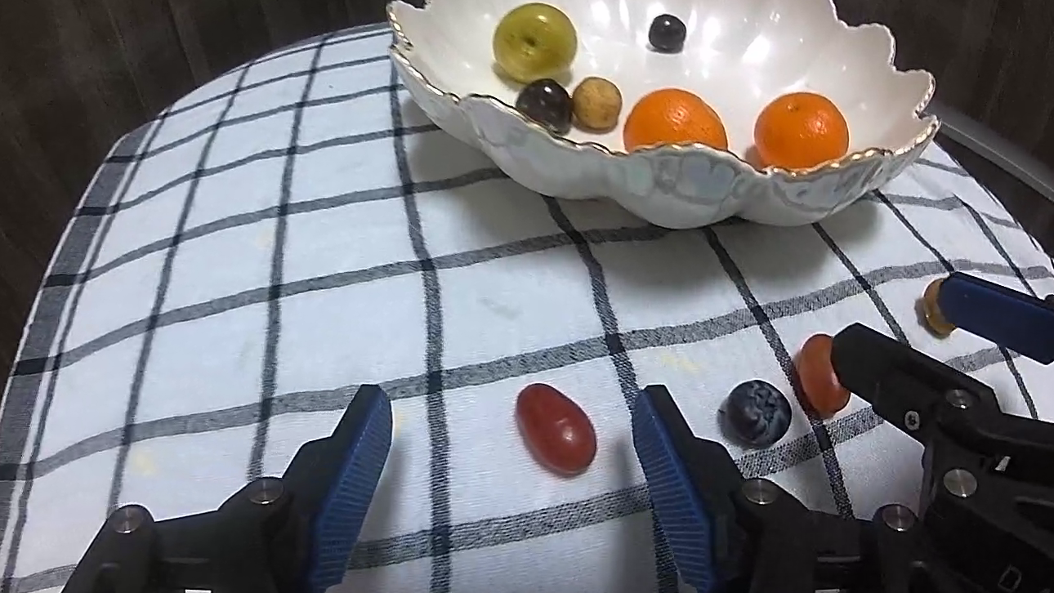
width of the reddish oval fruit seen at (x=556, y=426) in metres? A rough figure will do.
0.02
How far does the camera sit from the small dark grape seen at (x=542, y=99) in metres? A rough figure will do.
0.23
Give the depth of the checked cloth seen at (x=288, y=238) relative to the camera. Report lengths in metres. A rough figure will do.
0.21
